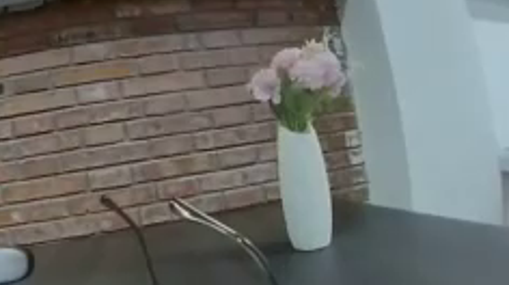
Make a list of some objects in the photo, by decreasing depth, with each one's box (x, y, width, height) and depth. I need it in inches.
- white vase: [278, 125, 54, 125]; 18.6 in
- pink flower: [250, 67, 30, 37]; 18.3 in
- pink flower: [289, 45, 56, 48]; 15.7 in

